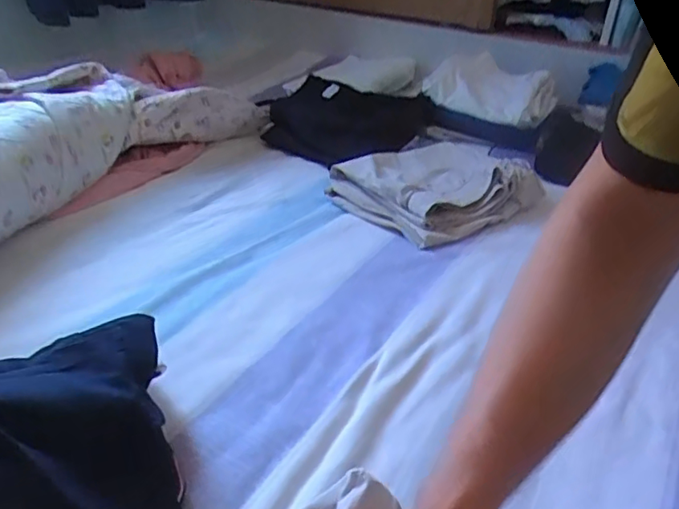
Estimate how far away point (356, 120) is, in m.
1.06
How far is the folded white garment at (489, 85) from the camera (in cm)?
115.4
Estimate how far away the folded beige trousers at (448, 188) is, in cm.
93.1
